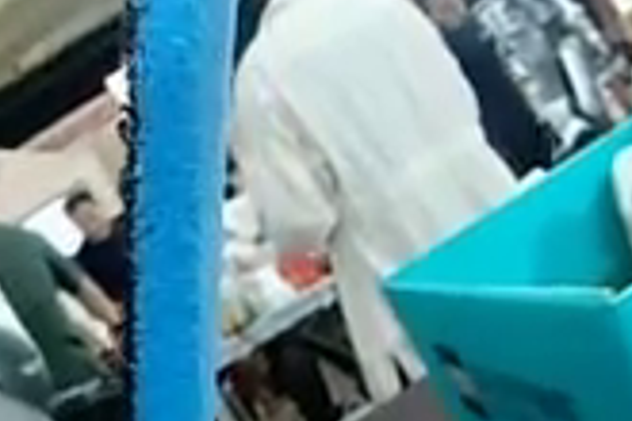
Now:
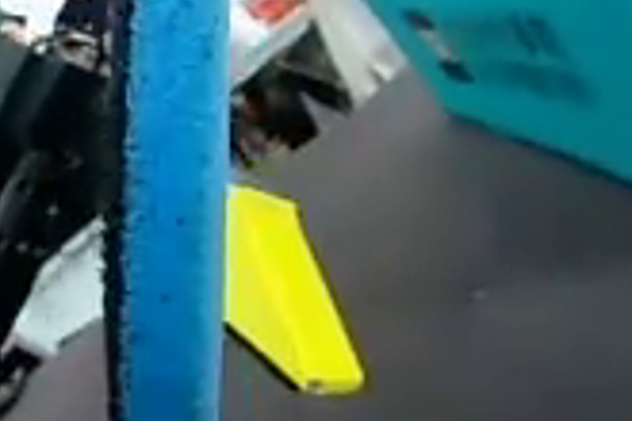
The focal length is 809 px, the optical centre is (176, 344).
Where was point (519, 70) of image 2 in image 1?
out of view
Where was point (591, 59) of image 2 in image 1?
out of view
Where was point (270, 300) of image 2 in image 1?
out of view
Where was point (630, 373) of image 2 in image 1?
out of view
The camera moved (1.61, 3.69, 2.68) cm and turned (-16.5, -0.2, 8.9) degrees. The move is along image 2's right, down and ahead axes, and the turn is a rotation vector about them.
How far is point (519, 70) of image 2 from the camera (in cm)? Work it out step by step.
Same point in image 1: out of view, so can't triangulate
Depth by eye: about 35.7 cm
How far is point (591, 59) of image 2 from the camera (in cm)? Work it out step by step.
Same point in image 1: out of view, so can't triangulate
Depth by eye: about 27.1 cm
